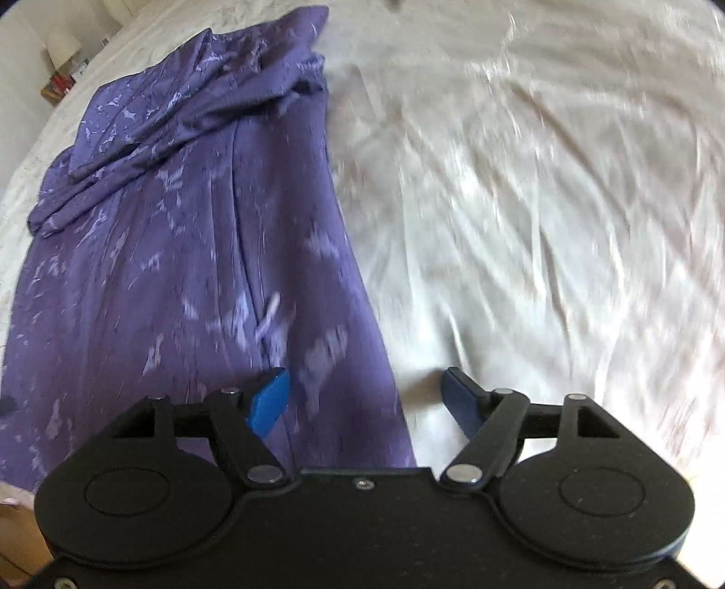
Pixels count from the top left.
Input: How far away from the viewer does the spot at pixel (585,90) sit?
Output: Somewhere near 15.4 cm.
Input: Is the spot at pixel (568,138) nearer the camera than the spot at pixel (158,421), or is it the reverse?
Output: The spot at pixel (158,421), it seems.
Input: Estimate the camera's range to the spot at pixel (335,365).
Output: About 13.7 cm.
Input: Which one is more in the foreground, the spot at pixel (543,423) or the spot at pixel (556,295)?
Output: The spot at pixel (543,423) is the nearer one.
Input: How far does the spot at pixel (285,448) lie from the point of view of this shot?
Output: Around 13.3 cm.
